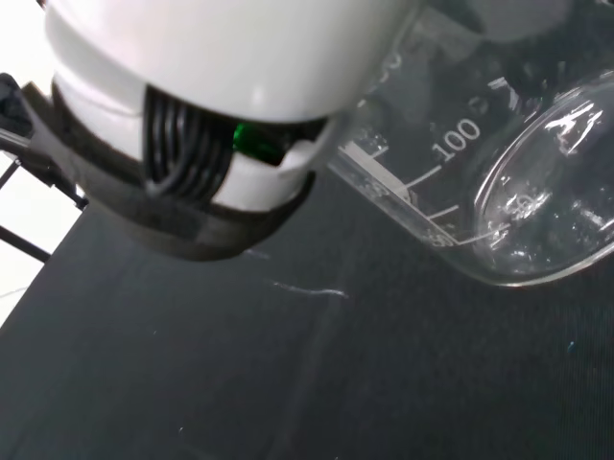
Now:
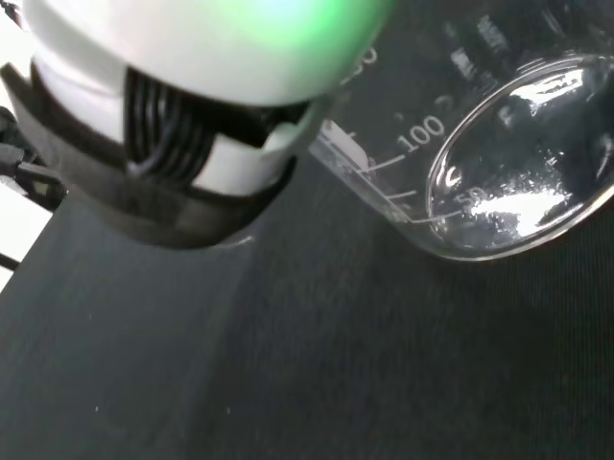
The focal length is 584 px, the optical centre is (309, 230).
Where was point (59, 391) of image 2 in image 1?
[131, 395]
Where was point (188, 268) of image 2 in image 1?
[269, 300]
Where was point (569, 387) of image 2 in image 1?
out of view
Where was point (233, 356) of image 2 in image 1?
[334, 395]
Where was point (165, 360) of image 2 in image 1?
[256, 386]
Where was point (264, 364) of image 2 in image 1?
[369, 410]
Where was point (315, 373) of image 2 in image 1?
[425, 427]
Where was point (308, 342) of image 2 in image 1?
[415, 398]
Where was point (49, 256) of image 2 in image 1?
[91, 252]
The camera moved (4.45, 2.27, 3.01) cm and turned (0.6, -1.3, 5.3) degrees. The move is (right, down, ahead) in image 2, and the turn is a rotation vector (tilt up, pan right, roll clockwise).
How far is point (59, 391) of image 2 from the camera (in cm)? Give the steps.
In image 1: (131, 395)
Lens distortion: small
With the camera's turn undone = (131, 395) rotated by (-0.6, 1.3, -5.3) degrees = (161, 416)
Shift in x = 161 - 59 = 102 px
Pixels from centre = 161 - 309 = -148 px
Depth = (focal length * move right - pixels from centre * move ahead) / shift = (584 * 4.45 - (-148) * 3.01) / 102 = (2598.8 - (-445.48)) / 102 = 3044.28 / 102 = 29.8 cm
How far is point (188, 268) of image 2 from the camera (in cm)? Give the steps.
In image 1: (269, 300)
Lens distortion: small
With the camera's turn undone = (269, 300) rotated by (-0.6, 1.3, -5.3) degrees = (289, 309)
Shift in x = 289 - 188 = 101 px
Pixels from centre = 289 - 309 = -20 px
Depth = (focal length * move right - pixels from centre * move ahead) / shift = (584 * 4.45 - (-20) * 3.01) / 101 = (2598.8 - (-60.2)) / 101 = 2659 / 101 = 26.3 cm
